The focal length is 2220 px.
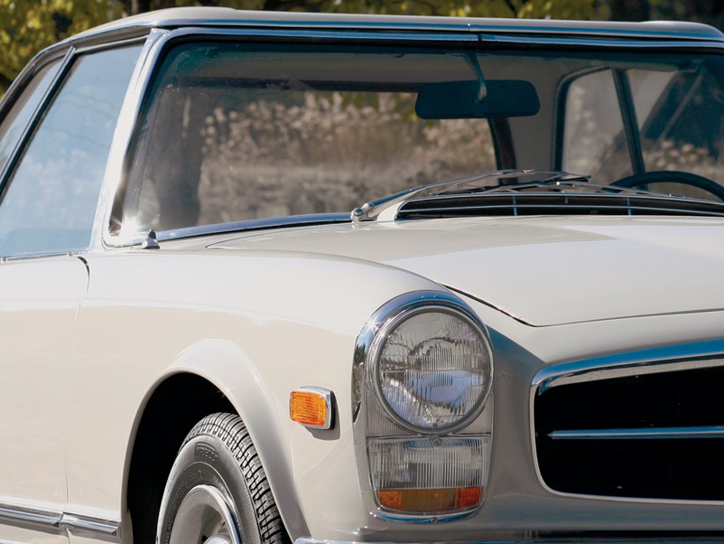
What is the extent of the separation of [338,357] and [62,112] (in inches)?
84.8

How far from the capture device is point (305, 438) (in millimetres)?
4038

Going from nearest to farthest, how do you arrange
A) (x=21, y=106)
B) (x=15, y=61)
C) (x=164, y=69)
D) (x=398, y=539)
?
1. (x=398, y=539)
2. (x=164, y=69)
3. (x=21, y=106)
4. (x=15, y=61)

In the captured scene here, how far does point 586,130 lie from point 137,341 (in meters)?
1.51

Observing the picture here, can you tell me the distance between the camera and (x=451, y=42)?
5.58 m

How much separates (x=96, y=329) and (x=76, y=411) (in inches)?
7.9

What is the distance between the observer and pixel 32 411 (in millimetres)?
5217

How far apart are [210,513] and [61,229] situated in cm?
137

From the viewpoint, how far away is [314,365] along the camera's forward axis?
13.3ft

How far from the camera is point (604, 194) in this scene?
5233 mm

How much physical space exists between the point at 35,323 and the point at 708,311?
6.15 ft

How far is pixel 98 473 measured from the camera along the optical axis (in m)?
4.86

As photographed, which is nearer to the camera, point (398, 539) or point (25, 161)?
point (398, 539)

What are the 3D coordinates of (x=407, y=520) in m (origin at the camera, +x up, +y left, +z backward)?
(-0.43, -0.08, -3.89)

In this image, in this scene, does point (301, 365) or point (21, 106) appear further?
point (21, 106)

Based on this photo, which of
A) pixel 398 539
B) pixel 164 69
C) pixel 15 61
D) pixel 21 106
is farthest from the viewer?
pixel 15 61

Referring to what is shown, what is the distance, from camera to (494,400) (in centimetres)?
391

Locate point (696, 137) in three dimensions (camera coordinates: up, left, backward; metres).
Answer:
(0.35, -0.86, -5.67)

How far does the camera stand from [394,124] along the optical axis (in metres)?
5.58

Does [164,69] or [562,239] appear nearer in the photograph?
[562,239]

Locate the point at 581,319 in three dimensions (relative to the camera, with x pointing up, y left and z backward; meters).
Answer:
(-0.09, -0.40, -3.99)

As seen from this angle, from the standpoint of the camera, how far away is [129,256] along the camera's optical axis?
16.5 ft

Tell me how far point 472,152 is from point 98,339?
1.23 m
